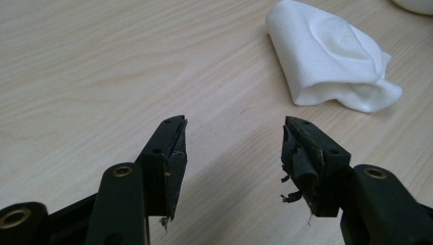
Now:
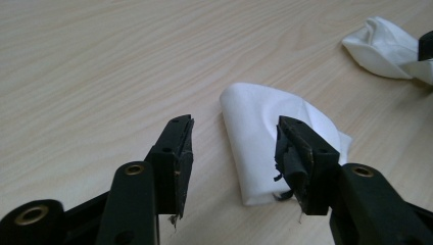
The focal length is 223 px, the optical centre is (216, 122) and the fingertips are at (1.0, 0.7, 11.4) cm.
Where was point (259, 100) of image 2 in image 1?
[307, 15]
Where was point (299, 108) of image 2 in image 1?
[345, 28]
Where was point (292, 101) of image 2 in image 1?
[337, 20]
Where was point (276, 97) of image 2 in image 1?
[321, 15]
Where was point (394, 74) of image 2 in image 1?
[431, 8]
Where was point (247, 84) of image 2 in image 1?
[294, 2]
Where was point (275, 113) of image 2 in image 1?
[321, 27]
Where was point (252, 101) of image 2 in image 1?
[300, 15]
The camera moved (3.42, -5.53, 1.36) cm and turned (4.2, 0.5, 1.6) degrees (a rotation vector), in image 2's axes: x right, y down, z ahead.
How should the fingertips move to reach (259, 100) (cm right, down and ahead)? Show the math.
Same point in image 1: (307, 15)
Lens distortion: small
Without the rotation = (307, 15) rotated by (-4.2, -0.5, -1.6) degrees = (299, 32)
Shift in y = 32 - 100 = -68 px
Pixels from centre = 32 - 122 = -90 px
Depth = (focal length · move down - pixels from centre · move ahead) / shift = (223 · (-5.53) - (-90) · 1.36) / (-68) = (-1233.19 - (-122.4)) / (-68) = -1110.79 / (-68) = 16.3 cm
Right of the camera = (x - centre x) · depth / focal length = (259 - 216) · 16.3 / 223 = 3.1 cm
Down from the camera = (y - centre y) · depth / focal length = (100 - 122) · 16.3 / 223 = -1.6 cm
From the fingertips = (right, down, depth) - fingertips = (3.1, -1.6, 16.3) - (1.0, 0.7, 11.4) = (2.1, -2.3, 4.9) cm
Between the fingers? no
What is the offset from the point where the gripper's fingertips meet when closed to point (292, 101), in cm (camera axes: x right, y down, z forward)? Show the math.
Same point in image 1: (337, 20)
Lens distortion: small
Without the rotation = (337, 20) rotated by (-4.2, -0.5, -1.6) degrees = (328, 36)
Shift in y = 36 - 101 = -65 px
Pixels from centre = 36 - 122 = -86 px
Depth = (focal length · move down - pixels from centre · move ahead) / shift = (223 · (-5.53) - (-86) · 1.36) / (-65) = (-1233.19 - (-116.96)) / (-65) = -1116.23 / (-65) = 17.2 cm
Right of the camera = (x - centre x) · depth / focal length = (292 - 216) · 17.2 / 223 = 5.9 cm
Down from the camera = (y - centre y) · depth / focal length = (101 - 122) · 17.2 / 223 = -1.6 cm
From the fingertips = (right, down, depth) - fingertips = (5.9, -1.6, 17.2) - (1.0, 0.7, 11.4) = (4.9, -2.3, 5.8) cm
Between the fingers? no
